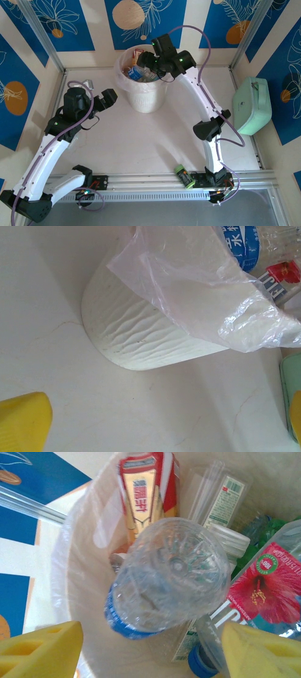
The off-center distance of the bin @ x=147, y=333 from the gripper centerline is 0.026m to the left.
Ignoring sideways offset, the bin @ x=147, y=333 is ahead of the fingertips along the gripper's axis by 0.194m.
